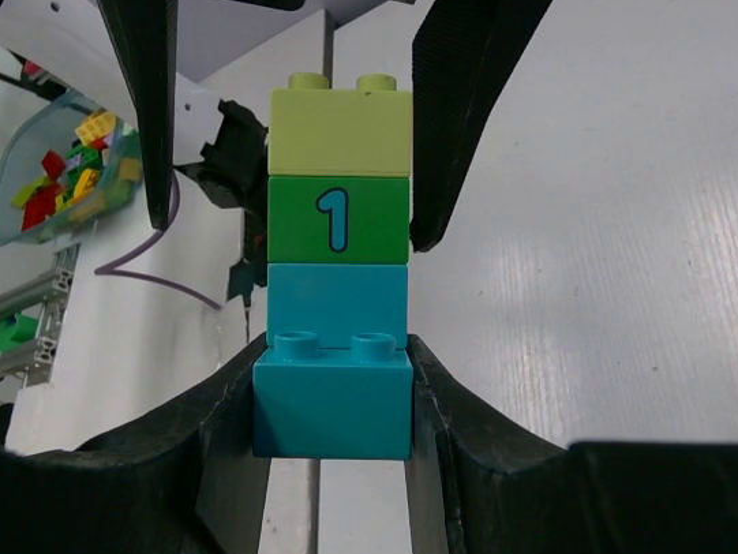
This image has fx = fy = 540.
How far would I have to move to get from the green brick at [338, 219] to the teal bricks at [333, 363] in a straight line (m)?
Around 0.031 m.

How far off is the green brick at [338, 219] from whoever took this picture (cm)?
Around 11.8 cm.

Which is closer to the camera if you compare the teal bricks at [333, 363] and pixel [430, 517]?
Pixel [430, 517].

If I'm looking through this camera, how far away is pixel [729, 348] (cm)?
Around 33.7 cm.

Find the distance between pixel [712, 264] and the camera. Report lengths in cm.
Around 35.9 cm.

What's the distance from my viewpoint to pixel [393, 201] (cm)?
Around 11.9 cm.

